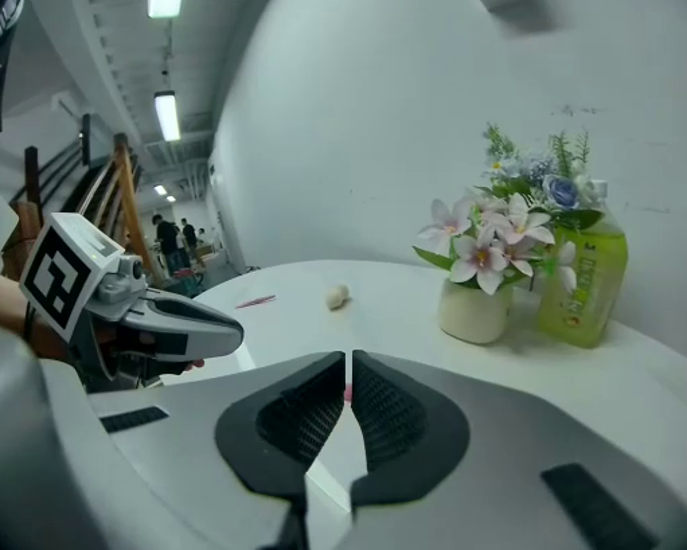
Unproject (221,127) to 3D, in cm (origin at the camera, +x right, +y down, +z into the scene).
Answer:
(-152.2, -176.7, 189.5)

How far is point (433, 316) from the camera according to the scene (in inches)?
12.72

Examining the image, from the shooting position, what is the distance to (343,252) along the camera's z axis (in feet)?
2.604

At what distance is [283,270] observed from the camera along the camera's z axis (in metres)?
0.696

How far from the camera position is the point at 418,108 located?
351 mm

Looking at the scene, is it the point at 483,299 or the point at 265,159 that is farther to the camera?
the point at 265,159

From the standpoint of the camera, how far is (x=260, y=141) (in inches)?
43.23

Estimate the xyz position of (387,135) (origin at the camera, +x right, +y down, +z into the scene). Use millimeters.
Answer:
(114, -358, 444)

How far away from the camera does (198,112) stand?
2101 millimetres

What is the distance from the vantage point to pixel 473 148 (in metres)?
0.310

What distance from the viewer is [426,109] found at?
0.340m

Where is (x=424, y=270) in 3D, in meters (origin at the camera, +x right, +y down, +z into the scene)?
(0.201, -0.008, 0.487)

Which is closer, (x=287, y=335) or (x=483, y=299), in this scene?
(x=483, y=299)

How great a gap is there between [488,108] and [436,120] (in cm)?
11.5

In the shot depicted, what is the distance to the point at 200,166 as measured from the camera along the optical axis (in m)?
3.628

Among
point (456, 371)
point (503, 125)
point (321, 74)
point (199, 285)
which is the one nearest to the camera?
point (456, 371)

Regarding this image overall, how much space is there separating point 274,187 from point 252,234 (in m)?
0.987

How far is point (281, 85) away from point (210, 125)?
2.945 m

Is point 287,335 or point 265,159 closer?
point 287,335

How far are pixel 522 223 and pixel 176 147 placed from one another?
4.533 m

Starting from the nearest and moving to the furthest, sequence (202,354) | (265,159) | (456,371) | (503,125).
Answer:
(202,354) → (456,371) → (503,125) → (265,159)

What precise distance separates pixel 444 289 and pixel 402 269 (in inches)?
9.85

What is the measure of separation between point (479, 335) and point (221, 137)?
3.064 m
